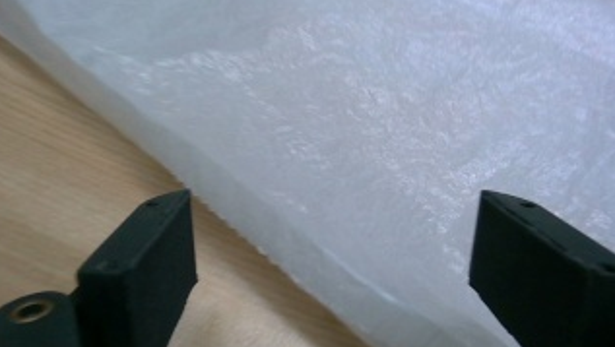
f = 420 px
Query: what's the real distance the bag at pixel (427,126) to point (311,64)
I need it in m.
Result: 0.060
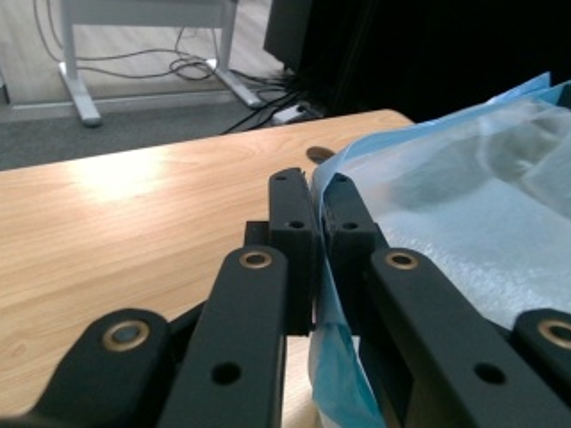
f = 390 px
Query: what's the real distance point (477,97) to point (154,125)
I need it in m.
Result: 1.223
